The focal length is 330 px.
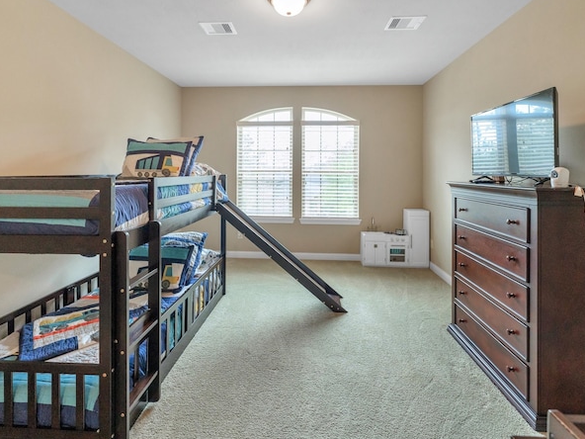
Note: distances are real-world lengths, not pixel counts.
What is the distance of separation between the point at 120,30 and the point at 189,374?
9.62ft

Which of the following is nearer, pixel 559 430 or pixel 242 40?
pixel 559 430

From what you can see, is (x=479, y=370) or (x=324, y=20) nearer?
(x=479, y=370)

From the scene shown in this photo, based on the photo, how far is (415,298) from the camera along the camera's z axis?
347cm

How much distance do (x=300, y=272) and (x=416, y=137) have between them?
9.59 feet

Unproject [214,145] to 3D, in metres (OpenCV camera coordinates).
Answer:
(-1.17, -1.12, 5.02)

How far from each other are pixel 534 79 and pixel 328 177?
2.85m

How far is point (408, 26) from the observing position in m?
2.83

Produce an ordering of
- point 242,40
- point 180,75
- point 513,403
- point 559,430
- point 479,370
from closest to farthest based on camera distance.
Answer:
point 559,430
point 513,403
point 479,370
point 242,40
point 180,75

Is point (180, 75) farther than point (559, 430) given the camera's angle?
Yes

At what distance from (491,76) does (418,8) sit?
1000 mm

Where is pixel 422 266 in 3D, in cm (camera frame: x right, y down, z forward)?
(179, 65, 459)

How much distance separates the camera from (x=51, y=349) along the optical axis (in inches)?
64.9

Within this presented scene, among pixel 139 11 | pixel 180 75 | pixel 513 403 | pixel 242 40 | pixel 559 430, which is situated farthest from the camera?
pixel 180 75

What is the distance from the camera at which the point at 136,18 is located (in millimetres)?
2728

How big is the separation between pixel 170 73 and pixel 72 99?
1.80 m

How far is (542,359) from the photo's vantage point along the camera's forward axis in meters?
1.69

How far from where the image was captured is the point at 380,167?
4868mm

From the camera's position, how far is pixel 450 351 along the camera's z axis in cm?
241

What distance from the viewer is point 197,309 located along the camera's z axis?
8.92 ft

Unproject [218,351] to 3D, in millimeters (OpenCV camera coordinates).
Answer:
(-526, 944, 2408)

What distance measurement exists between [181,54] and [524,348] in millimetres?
3908

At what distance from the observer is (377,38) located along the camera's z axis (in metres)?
3.10
